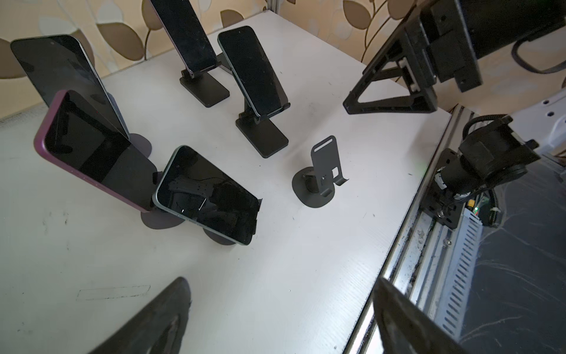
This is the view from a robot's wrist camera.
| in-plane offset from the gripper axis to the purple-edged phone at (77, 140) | Left: 0.189 m; up: 0.033 m |
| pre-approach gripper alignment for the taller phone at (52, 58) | Left: 0.304 m; up: 0.101 m |
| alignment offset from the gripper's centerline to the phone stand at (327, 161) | Right: 0.078 m; down: 0.039 m |
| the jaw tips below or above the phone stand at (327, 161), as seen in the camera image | Below |
